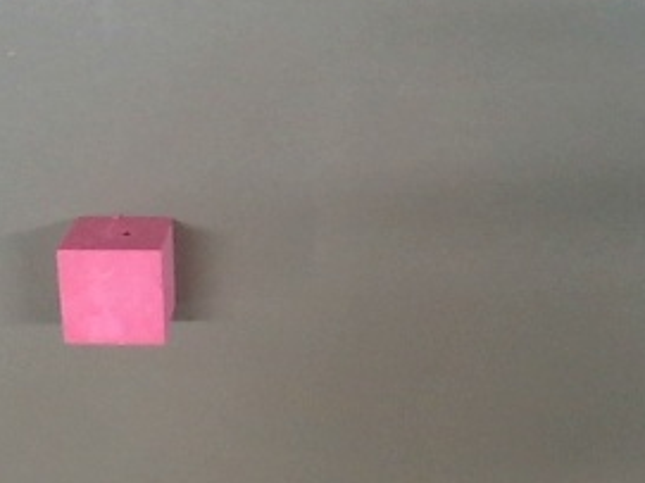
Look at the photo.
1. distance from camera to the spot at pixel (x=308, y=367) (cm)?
61.0
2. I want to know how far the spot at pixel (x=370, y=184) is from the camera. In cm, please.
57.2
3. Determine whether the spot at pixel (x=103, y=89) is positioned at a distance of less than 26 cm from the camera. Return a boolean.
False
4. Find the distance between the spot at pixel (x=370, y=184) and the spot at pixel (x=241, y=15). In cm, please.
12.8
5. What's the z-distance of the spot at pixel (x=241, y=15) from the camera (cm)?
53.5
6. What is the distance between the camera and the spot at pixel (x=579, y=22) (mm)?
548
